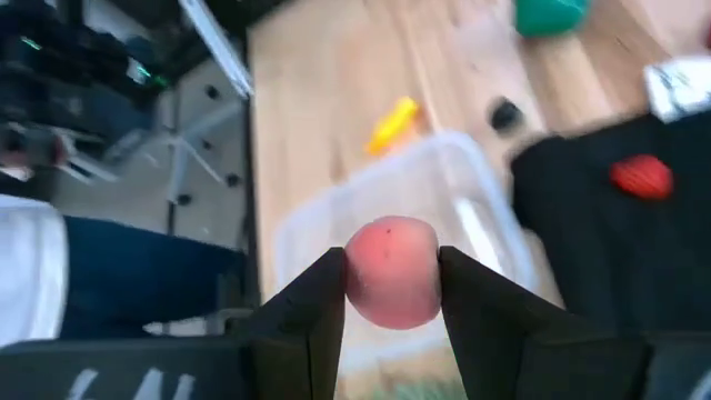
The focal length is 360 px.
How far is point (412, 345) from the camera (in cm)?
29.5
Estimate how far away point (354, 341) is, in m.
0.32
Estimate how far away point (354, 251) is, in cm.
10.1
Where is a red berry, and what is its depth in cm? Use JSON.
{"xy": [640, 173], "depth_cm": 22.3}
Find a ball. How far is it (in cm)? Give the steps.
Location: (391, 249)
Edge pixels: (391, 217), (394, 328)
Span in pixels = √((394 - 391)² + (328 - 217)²) = 111 px
Physical span ≈ 3.1 cm
Distance from the camera = focal length × physical span / span in pixels = 360 × 3.1 / 111 = 10.1 cm
